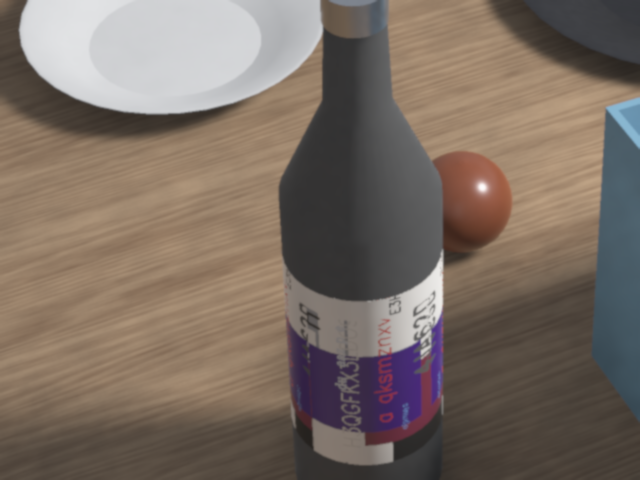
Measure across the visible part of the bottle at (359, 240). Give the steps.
Actual size ~ 7.4 cm
Endpoints: (281, 241), (441, 239)
Size in the image = sqrt((441 - 281)**2 + (241 - 239)**2) = 160 px
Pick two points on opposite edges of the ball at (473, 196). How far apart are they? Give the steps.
Actual size ~ 5.4 cm
Endpoints: (468, 151), (480, 248)
Size in the image = sqrt((480 - 468)**2 + (248 - 151)**2) = 98 px
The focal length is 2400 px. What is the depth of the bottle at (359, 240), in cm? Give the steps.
Distance from the camera = focal length * actual size / size in the image = 2400 * 7.4 / 160 = 111.0 cm
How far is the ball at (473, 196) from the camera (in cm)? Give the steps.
Distance from the camera = focal length * actual size / size in the image = 2400 * 5.4 / 98 = 132.2 cm
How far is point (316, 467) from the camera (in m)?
1.194
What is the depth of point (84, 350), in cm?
130.3
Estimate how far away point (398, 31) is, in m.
1.509
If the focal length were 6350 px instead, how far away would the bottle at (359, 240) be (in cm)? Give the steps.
Distance from the camera = focal length * actual size / size in the image = 6350 * 7.4 / 160 = 293.7 cm
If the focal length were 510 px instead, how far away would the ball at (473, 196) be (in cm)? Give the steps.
Distance from the camera = focal length * actual size / size in the image = 510 * 5.4 / 98 = 28.1 cm
